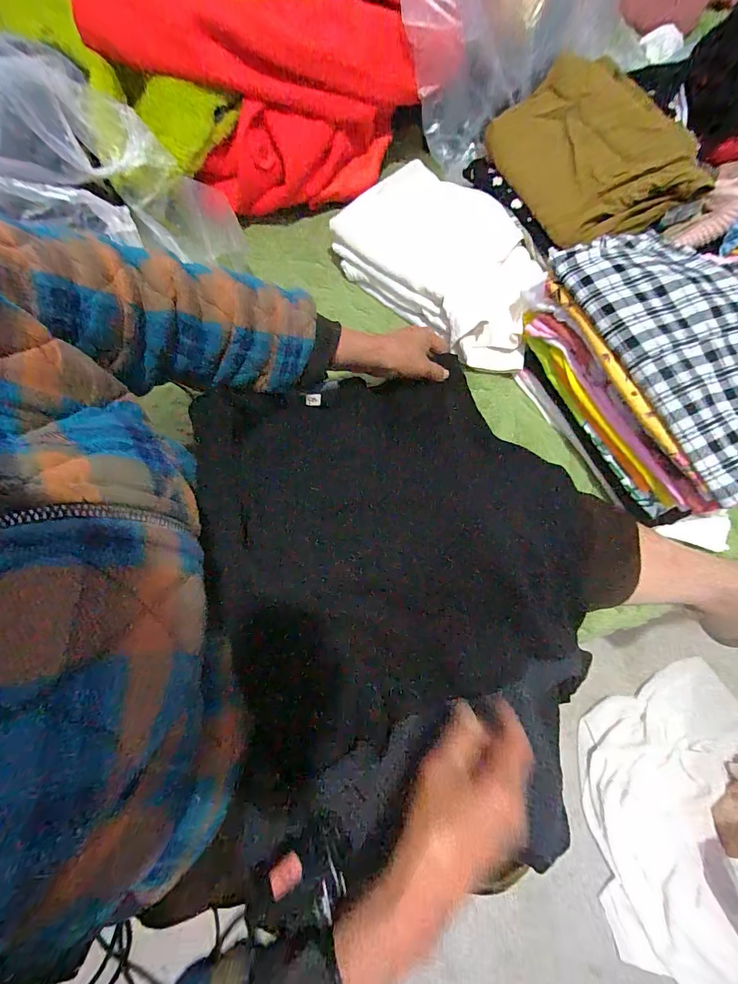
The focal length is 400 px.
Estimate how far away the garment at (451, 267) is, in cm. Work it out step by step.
Edge pixels: (329, 220), (523, 360)
Real size ≈ 33.2 cm
Apparent size = √((523 − 329)² + (360 − 220)²) = 239 px
Depth = focal length × real size ÷ apparent size = 400 × 33.2 ÷ 239 = 55.6 cm
